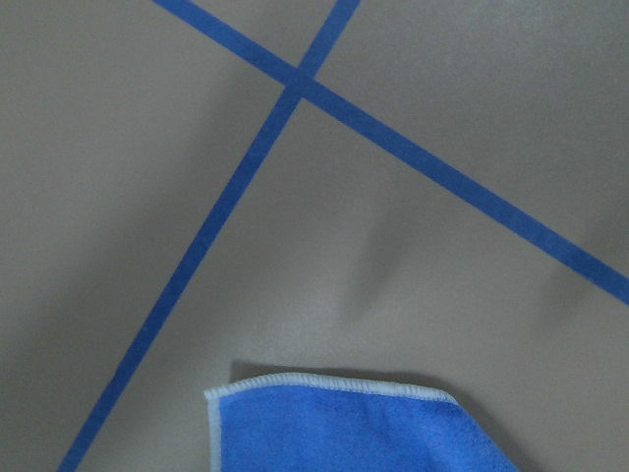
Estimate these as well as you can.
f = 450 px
- the depth at the spot at (27, 186)? (Unit: inches) A rough figure will do.
= 10
- In this photo, does the spot at (100, 140) lie less than 6.5 in from the point the shot was taken from? Write 1 for yes and 0 for no.
= 0
- What's the camera's distance to the spot at (116, 65)? (Unit: inches) A rough figure will do.
= 9
